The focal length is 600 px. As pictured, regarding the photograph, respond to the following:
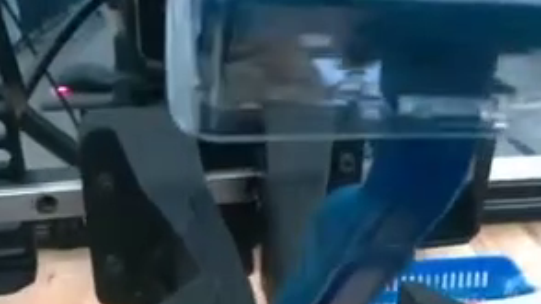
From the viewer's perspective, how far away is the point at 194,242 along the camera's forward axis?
13.4 centimetres

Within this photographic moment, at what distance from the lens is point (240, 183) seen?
18.2cm

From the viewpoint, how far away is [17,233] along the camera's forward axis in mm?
185

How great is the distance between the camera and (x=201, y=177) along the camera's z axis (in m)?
0.151

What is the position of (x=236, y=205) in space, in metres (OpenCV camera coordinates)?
(-0.011, 0.017, 0.185)

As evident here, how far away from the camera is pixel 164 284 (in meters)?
0.164

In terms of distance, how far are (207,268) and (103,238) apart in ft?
0.150

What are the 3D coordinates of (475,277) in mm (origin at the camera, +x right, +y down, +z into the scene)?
(173, 106, 498)

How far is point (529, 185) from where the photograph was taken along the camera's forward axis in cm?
73.2

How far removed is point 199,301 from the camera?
0.093 meters

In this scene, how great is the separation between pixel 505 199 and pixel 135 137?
0.625 m

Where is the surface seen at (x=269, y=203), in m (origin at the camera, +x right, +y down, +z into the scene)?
(0.000, 0.015, 0.174)

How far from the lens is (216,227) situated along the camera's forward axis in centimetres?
13.9

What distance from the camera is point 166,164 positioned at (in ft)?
0.496
